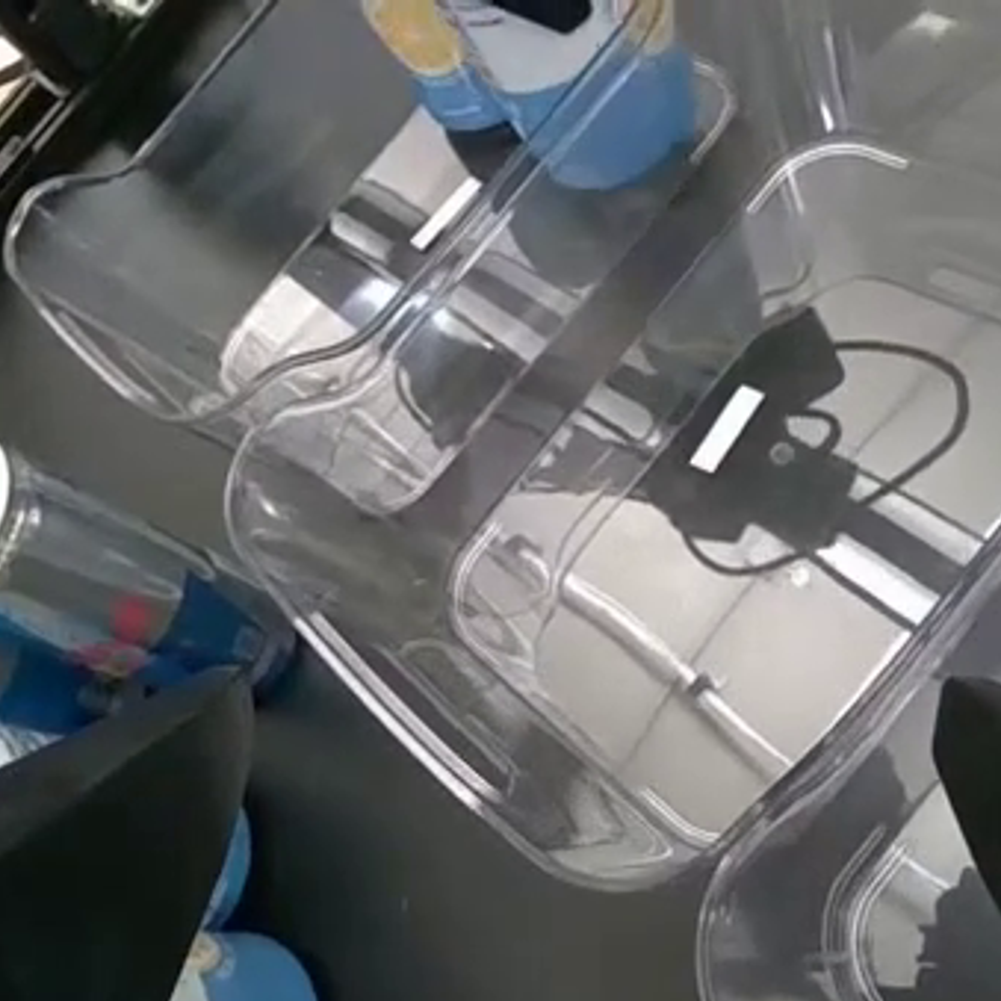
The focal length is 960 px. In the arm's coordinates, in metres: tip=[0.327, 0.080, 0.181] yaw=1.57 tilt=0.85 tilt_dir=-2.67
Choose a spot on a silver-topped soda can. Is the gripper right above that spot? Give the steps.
Silver-topped soda can: pixel (10, 556)
Spot straight below the gripper: (782, 789)
Gap right in the picture ≈ -0.196 m
Gap up in the picture ≈ 0.069 m
Picture right, in the arm's axes = (cos(yaw), sin(yaw)) = (cos(1.57), sin(1.57)) = (0.001, 1.000)
Picture up, in the arm's axes = (-sin(yaw), cos(yaw)) = (-1.000, 0.001)
Move = gap right · picture right + gap up · picture up = -0.196 · (0.001, 1.000) + 0.069 · (-1.000, 0.001) = (-0.069, -0.196) m
Goal = tip + move = (0.327, 0.080) + (-0.069, -0.196) = (0.258, -0.116) m
Length of the move = √((-0.069)² + (-0.196)²) = 0.208 m
Lined up (within 0.02 m)? 0.208 ≥ 0.02, so no
